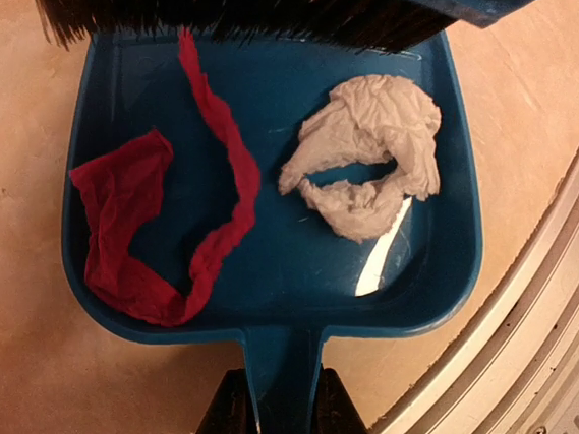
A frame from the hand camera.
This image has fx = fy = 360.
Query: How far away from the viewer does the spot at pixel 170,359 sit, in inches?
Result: Approximately 4.2in.
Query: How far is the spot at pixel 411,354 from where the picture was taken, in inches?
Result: Approximately 4.7in.
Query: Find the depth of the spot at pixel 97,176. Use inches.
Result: Approximately 3.4in.
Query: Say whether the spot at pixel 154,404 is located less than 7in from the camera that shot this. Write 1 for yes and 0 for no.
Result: 1
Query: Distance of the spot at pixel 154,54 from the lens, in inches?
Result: Approximately 4.1in.
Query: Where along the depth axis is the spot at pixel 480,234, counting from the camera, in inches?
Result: Approximately 3.8in.
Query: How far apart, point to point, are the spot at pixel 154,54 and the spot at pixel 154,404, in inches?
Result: Approximately 4.7in.
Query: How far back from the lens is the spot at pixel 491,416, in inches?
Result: Approximately 4.8in.
